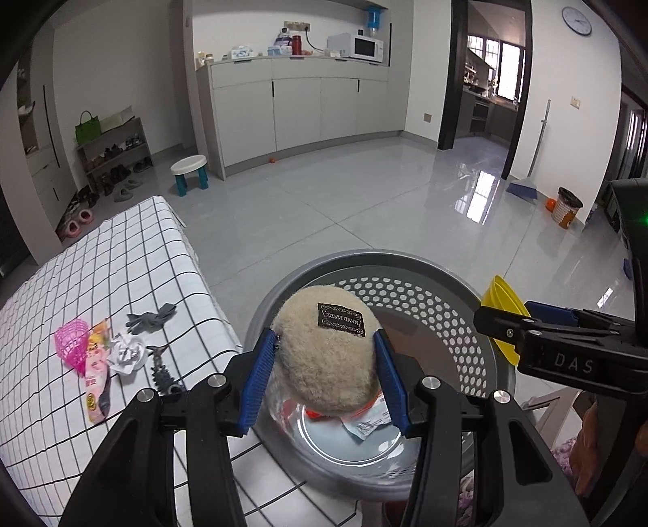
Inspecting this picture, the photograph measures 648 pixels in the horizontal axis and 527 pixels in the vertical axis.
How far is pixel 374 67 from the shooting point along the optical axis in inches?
64.86

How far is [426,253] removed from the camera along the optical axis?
3.279 feet

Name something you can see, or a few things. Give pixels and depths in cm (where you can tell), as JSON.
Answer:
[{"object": "green handbag", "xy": [87, 127]}, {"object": "fuzzy beige puff", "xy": [326, 348], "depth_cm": 10.6}, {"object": "white microwave", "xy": [355, 47]}, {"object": "checked table", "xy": [101, 251]}, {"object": "glossy grey floor", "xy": [364, 194], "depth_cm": 135.3}]

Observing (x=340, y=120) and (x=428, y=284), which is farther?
(x=340, y=120)

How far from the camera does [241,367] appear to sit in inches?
3.30

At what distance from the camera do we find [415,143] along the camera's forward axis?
2272 mm

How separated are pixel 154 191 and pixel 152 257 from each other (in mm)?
1724

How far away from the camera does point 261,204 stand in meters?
1.283

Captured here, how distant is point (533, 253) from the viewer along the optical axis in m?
1.018

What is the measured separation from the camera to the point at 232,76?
1.097m

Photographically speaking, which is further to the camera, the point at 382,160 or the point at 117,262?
the point at 382,160

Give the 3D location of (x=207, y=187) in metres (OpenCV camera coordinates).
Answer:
(-0.780, -0.561, 1.474)

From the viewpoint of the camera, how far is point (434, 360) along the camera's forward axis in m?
0.318

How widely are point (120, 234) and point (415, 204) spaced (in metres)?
1.342

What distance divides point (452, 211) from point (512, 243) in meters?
0.405

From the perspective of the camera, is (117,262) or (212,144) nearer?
(117,262)

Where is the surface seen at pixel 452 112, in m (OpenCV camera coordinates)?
(1.351, -1.661, 1.957)

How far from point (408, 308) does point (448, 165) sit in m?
2.056
